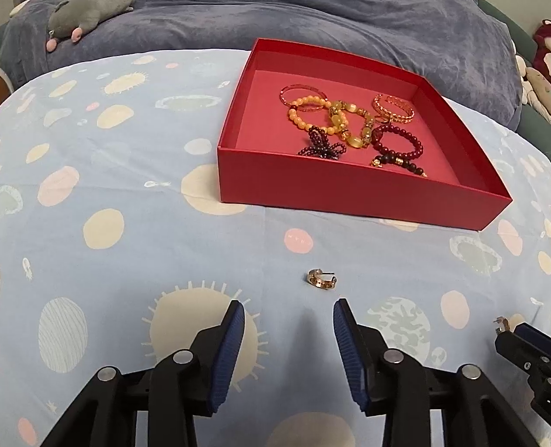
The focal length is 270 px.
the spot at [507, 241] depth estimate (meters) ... 0.205
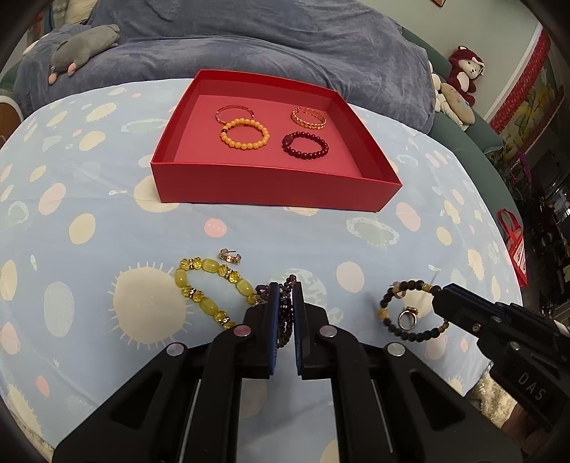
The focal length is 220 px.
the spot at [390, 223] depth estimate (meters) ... 0.247
